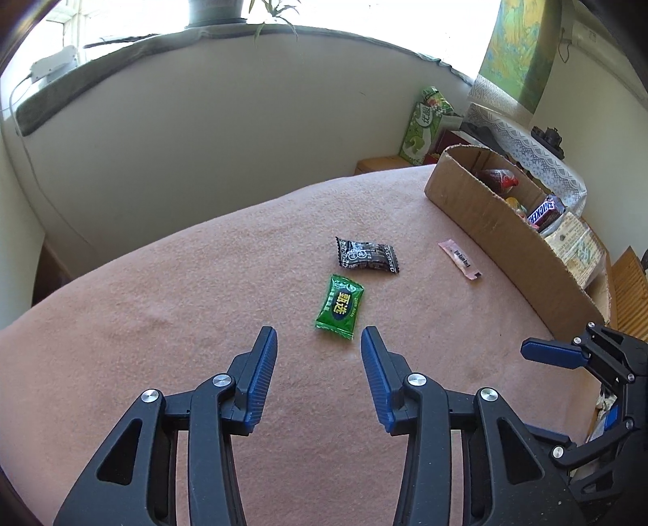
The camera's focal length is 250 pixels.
how far away is the surface at [214, 319] from the camera in this shot
A rough figure will do. Reply in plain English.
15cm from the camera.
how far away is the surface at [435, 452] from the camera in this shot
A rough figure will do. Reply in plain English.
4cm from the camera.
how far away is the surface at [454, 309] from the camera in this shot
A rough figure will do. Reply in plain English.
18cm from the camera.
how far away is the surface at [278, 321] from the camera in this shot
A rough figure will do. Reply in plain English.
16cm from the camera.
how far away is the surface at [171, 416] from the camera in this shot
A rough figure will do. Reply in plain English.
6cm from the camera.
how far away is the surface at [389, 414] from the camera in this shot
A rough figure will do. Reply in plain English.
7cm from the camera.
